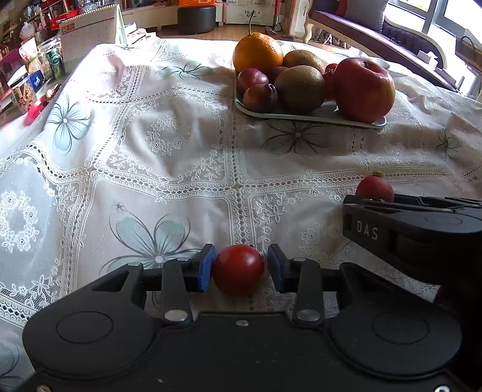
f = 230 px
nearest to cam (the tomato at (239, 269)|the cloth at (168, 157)): The tomato.
